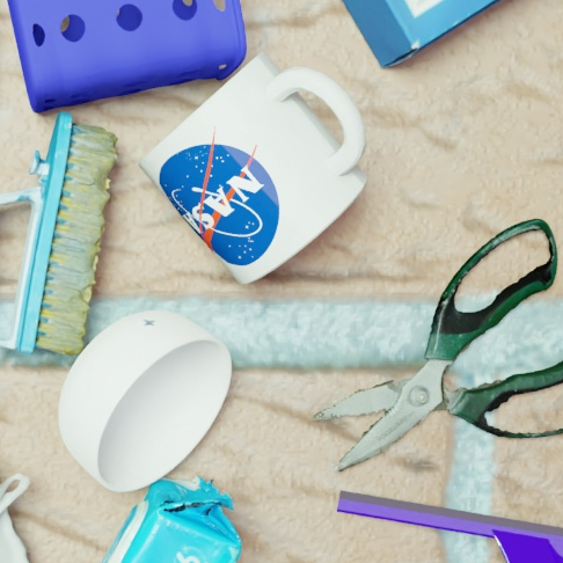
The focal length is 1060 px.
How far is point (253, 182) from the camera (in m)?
0.533
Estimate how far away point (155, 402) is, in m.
0.569
